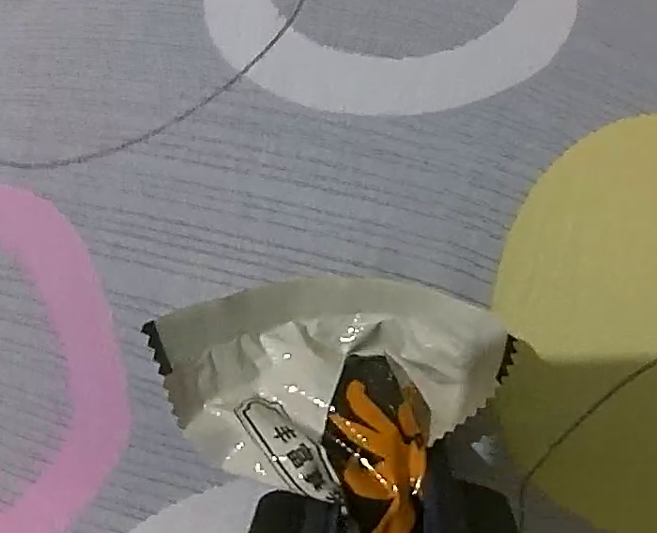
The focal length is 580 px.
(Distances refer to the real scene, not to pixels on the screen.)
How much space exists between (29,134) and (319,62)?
74mm

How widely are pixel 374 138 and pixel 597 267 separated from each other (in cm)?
5.7

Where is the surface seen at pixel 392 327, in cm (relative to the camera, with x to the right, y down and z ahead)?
(1.2, 1.2, 11.1)

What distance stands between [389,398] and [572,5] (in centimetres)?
11.4

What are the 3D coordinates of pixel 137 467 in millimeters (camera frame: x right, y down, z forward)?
(-40, 41, 110)

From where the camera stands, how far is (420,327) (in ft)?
0.361

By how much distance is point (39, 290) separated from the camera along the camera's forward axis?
4.72 inches

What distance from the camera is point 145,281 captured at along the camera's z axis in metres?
0.119

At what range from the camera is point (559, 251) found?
11.8cm

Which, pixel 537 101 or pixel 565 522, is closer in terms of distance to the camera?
pixel 565 522

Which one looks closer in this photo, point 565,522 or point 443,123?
point 565,522

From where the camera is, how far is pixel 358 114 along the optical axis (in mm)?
127

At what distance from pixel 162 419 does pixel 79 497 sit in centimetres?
2.7

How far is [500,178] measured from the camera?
0.402ft

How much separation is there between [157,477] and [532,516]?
3.05 inches

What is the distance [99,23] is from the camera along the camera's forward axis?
0.451 feet

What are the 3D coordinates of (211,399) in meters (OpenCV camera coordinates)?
(-0.022, 0.024, 0.104)

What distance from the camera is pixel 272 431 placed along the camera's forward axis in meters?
0.099

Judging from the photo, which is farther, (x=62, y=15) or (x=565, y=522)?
(x=62, y=15)

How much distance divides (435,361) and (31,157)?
10.6cm

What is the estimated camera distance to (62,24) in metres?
0.138
